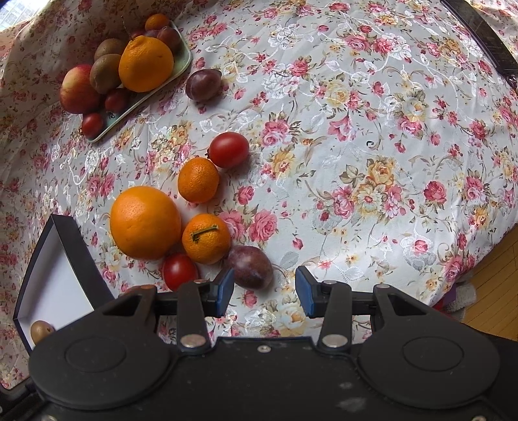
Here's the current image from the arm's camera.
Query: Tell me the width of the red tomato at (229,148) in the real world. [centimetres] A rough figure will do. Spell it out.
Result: three centimetres
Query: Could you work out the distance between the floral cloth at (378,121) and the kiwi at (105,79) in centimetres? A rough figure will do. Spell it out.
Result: thirty-one centimetres
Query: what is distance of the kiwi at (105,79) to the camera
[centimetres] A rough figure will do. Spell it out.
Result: twenty-one centimetres
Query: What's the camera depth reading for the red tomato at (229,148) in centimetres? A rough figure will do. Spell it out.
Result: twenty centimetres
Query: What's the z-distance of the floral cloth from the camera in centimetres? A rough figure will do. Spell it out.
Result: twenty centimetres
